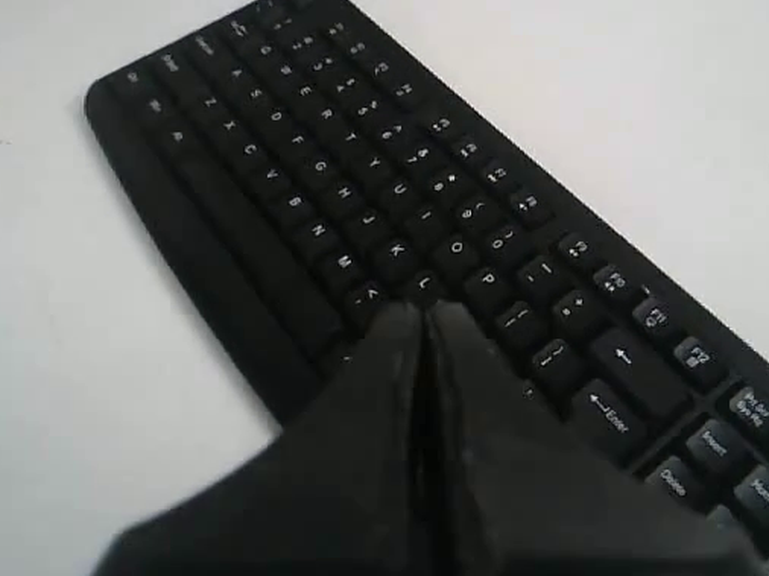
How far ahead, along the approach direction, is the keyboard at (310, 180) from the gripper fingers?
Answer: 19.9 centimeters
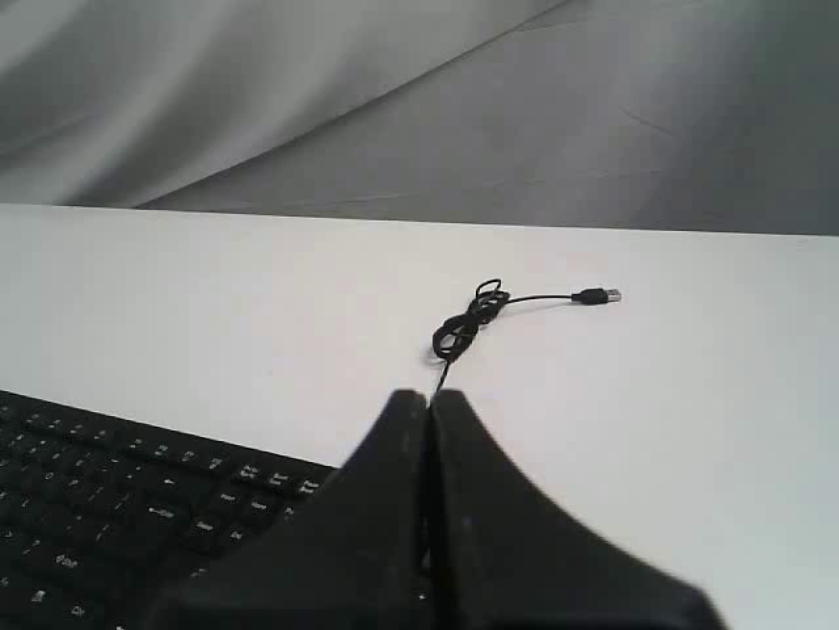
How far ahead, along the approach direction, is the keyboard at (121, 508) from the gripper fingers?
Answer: 18.5 centimeters
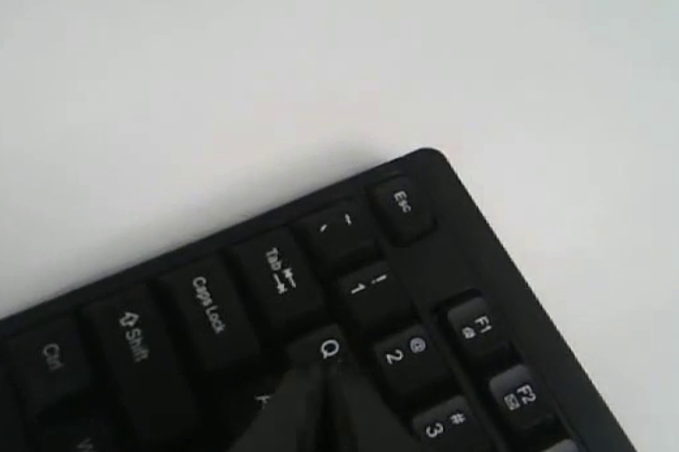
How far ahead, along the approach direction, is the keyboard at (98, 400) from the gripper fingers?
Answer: 2.8 centimeters
